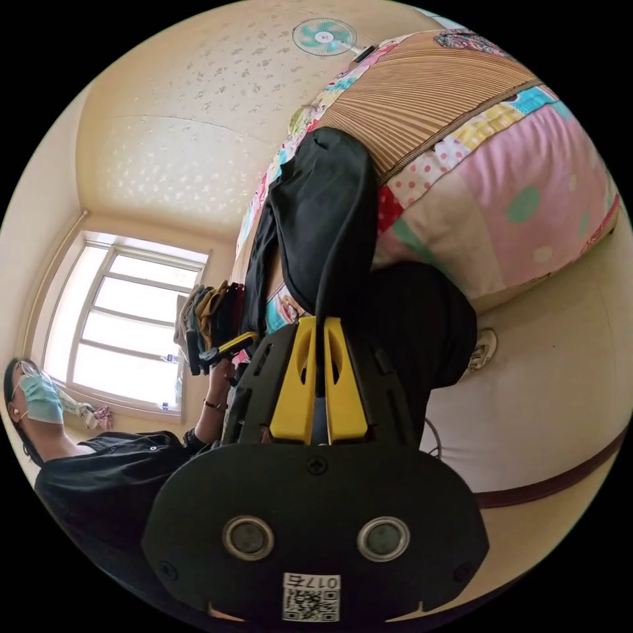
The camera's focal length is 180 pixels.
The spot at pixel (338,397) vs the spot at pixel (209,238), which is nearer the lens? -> For the spot at pixel (338,397) versus the spot at pixel (209,238), closer to the camera is the spot at pixel (338,397).
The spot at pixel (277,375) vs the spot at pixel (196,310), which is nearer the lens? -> For the spot at pixel (277,375) versus the spot at pixel (196,310), closer to the camera is the spot at pixel (277,375).
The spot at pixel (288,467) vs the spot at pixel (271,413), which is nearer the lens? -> For the spot at pixel (288,467) versus the spot at pixel (271,413), closer to the camera is the spot at pixel (288,467).
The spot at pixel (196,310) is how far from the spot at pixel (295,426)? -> The straight-line distance between the spot at pixel (295,426) and the spot at pixel (196,310) is 85.3 centimetres.
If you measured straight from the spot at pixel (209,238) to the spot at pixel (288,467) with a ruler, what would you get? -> Straight-line distance, the spot at pixel (209,238) to the spot at pixel (288,467): 269.3 centimetres.
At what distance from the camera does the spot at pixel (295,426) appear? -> The spot at pixel (295,426) lies at roughly 6.0 centimetres from the camera.
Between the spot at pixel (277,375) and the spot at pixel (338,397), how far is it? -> From the spot at pixel (338,397) to the spot at pixel (277,375) it is 2.8 centimetres.
